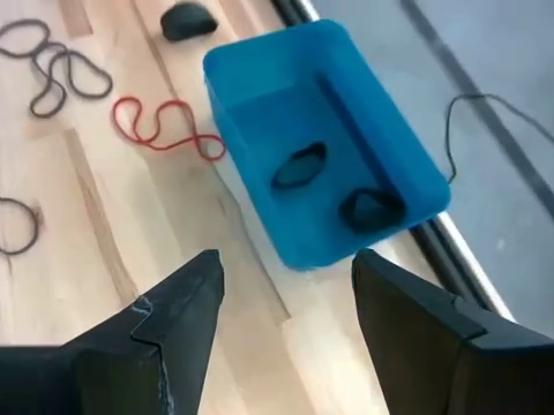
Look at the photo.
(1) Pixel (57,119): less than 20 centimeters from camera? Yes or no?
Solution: no
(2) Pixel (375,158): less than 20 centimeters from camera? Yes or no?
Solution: no
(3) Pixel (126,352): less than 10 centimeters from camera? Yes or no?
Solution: yes
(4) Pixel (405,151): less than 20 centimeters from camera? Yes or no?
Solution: no
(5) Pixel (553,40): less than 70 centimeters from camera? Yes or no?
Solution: no
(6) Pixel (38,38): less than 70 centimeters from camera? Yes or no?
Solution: yes
